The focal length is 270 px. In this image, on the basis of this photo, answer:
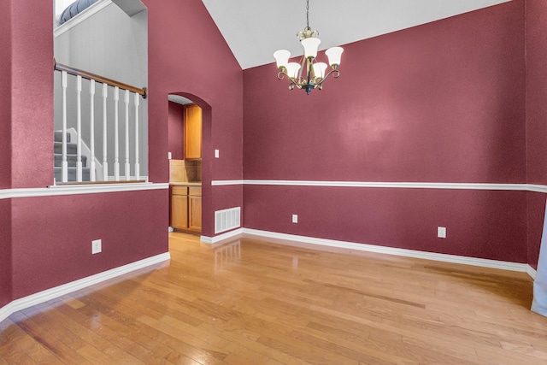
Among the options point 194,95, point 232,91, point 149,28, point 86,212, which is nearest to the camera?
point 86,212

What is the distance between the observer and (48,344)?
1.56 m

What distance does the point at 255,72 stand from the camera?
4.21m

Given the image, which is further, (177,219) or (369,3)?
(177,219)

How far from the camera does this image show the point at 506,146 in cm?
273

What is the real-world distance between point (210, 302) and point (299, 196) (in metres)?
2.18

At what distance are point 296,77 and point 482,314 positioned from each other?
8.20 ft

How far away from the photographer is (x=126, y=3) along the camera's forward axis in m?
2.81

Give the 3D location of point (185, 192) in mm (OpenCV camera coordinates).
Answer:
(-1383, 162, 4254)

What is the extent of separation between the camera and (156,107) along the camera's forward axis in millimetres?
2975

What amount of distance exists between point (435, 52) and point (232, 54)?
2.71m

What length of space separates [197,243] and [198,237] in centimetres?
34

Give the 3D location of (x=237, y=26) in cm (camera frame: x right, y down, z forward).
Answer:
(-51, -221, 381)

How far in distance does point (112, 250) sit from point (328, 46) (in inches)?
138

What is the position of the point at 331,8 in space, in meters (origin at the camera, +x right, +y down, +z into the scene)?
(0.70, -2.11, 3.27)

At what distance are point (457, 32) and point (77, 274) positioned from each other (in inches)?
174

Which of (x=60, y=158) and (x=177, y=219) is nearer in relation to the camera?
(x=60, y=158)

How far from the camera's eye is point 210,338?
1631 millimetres

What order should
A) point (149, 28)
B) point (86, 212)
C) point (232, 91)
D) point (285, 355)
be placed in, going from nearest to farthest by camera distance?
point (285, 355) < point (86, 212) < point (149, 28) < point (232, 91)

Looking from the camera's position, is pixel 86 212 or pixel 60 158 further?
pixel 60 158

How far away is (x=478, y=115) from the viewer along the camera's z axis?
9.30ft

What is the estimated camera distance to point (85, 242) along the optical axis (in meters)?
2.35

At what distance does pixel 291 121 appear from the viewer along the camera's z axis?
155 inches
